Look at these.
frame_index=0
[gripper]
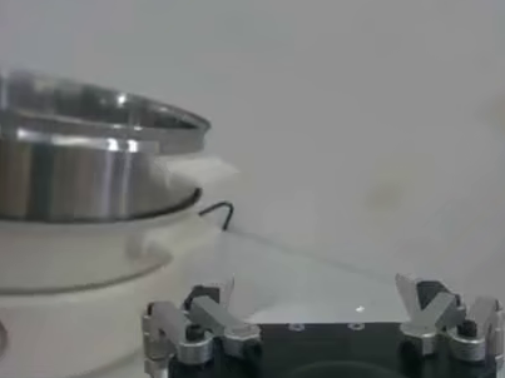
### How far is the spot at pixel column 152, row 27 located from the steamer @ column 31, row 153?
Approx. 52.1 centimetres.

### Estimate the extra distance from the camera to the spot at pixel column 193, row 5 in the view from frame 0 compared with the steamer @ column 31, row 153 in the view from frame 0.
Approx. 42.2 centimetres.

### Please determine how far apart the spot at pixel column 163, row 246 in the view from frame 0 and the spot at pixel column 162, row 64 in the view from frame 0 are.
Approx. 48.8 centimetres.

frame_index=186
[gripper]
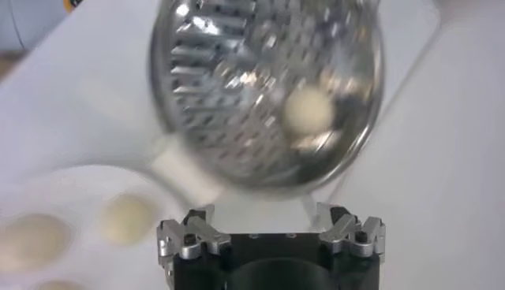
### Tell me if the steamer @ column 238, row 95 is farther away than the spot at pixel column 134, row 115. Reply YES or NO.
NO.

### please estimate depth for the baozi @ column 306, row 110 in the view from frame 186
Approx. 37.5 centimetres.

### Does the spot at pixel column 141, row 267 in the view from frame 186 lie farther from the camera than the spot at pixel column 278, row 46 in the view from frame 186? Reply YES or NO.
YES.

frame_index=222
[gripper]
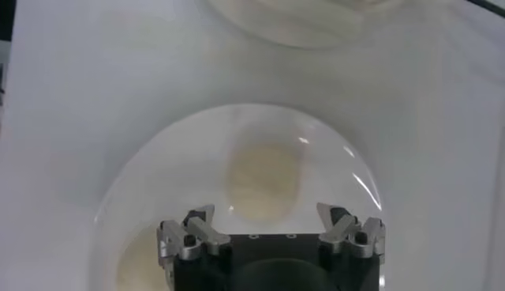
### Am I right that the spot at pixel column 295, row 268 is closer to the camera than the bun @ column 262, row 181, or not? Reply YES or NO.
YES.

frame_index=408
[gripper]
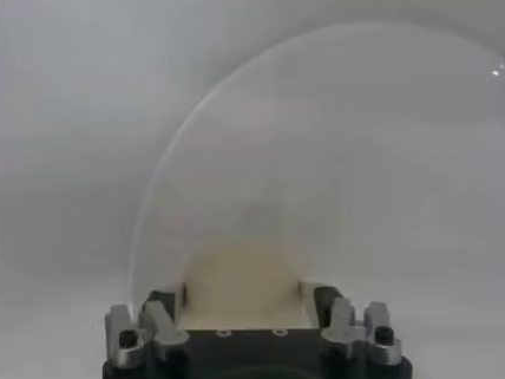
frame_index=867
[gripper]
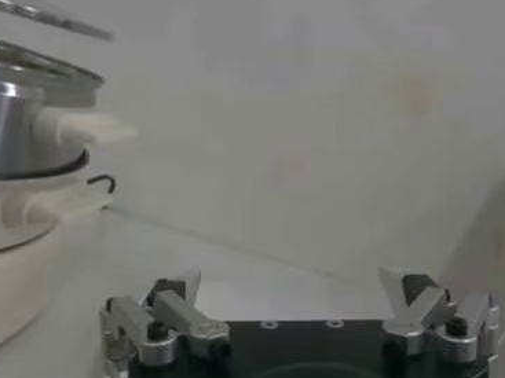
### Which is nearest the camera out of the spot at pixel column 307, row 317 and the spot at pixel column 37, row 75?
The spot at pixel column 37, row 75.

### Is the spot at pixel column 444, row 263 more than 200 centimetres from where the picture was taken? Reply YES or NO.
NO.

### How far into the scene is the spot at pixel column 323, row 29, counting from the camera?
Approx. 66.8 centimetres.

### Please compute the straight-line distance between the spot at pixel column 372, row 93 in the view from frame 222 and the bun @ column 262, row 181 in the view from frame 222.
Approx. 16.0 centimetres.

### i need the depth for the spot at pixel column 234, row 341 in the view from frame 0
Approx. 14.7 centimetres.

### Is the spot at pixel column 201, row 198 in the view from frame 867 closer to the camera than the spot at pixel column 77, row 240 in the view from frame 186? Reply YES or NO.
NO.

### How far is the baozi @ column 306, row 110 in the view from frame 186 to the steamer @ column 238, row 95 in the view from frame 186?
Approx. 10.2 centimetres.

